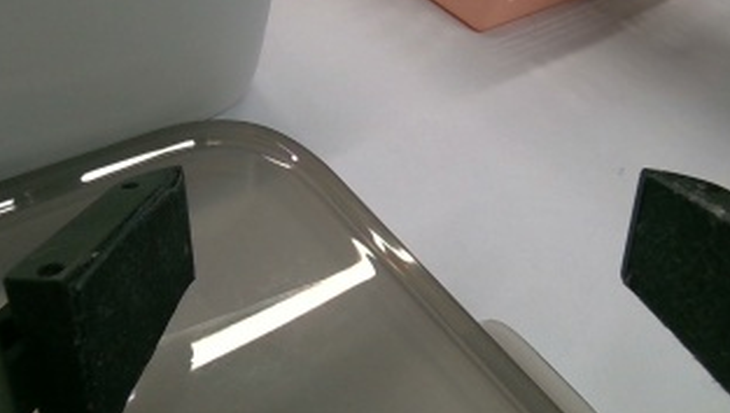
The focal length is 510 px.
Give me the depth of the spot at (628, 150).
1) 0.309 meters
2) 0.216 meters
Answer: 2
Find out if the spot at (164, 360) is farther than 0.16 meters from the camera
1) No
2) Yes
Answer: 1
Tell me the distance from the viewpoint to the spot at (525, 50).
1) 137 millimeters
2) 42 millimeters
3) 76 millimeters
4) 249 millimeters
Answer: 4
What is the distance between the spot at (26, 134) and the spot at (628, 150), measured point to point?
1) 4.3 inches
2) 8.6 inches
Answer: 2
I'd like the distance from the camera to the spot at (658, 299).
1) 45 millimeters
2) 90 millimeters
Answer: 2
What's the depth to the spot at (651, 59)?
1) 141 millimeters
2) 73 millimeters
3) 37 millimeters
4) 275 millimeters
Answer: 4
